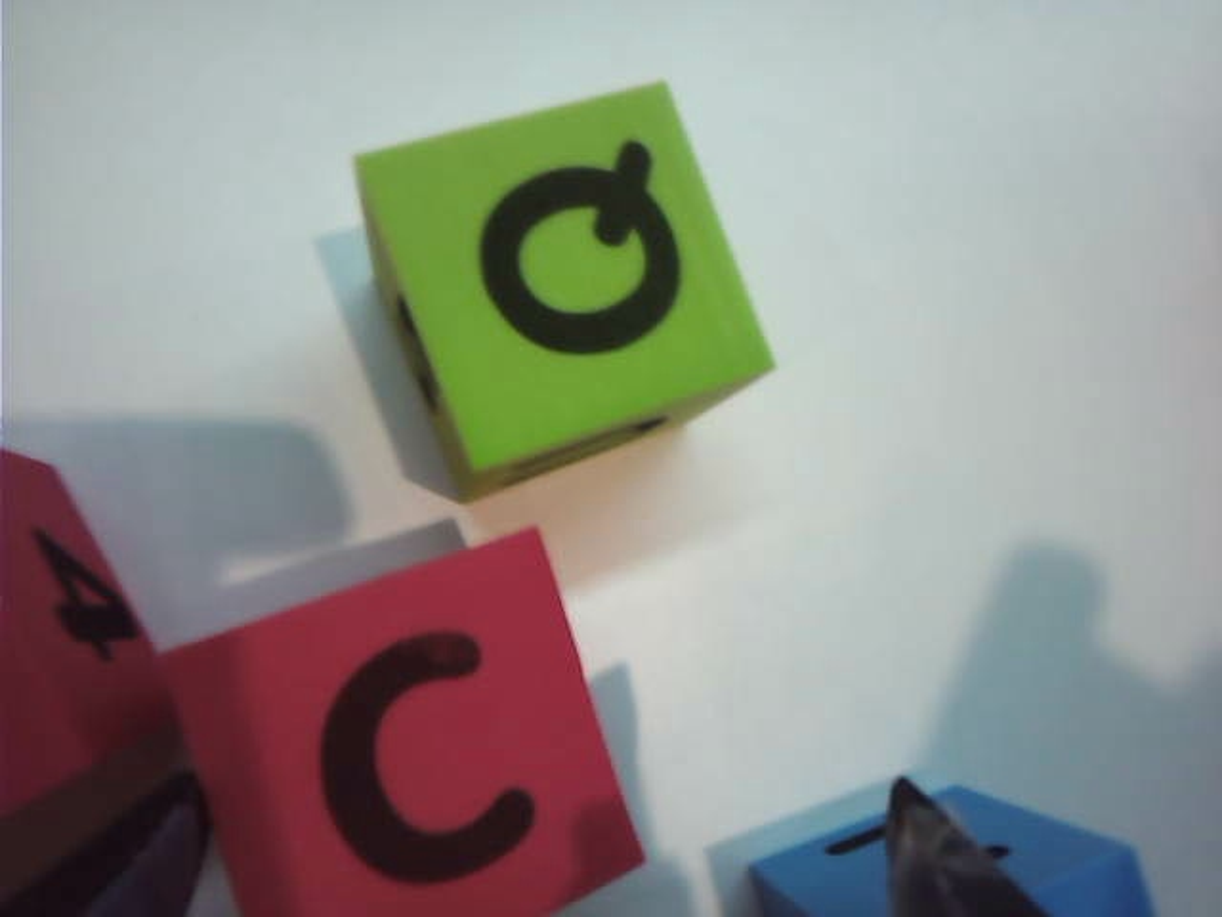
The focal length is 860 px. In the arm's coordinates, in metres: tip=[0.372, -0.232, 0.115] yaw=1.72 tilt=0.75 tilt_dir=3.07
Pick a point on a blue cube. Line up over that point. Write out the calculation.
Blue cube: at (1079, 874)
Where the gripper would land: (519, 776)
Error right in the picture ≈ 0.090 m
Error up in the picture ≈ -0.016 m
Picture right, in the arm's axes = (cos(yaw), sin(yaw)) = (cos(1.72), sin(1.72)) = (-0.149, 0.989)
Picture up, in the arm's axes = (-sin(yaw), cos(yaw)) = (-0.989, -0.149)
Move = error right · picture right + error up · picture up = 0.090 · (-0.149, 0.989) + (-0.016) · (-0.989, -0.149) = (0.002, 0.091) m
Target = tip + move = (0.372, -0.232) + (0.002, 0.091) = (0.374, -0.141) m
Length of the move = √(0.002² + 0.091²) = 0.091 m
Lined up before moving (within 0.02 m)? 0.091 ≥ 0.02, so no
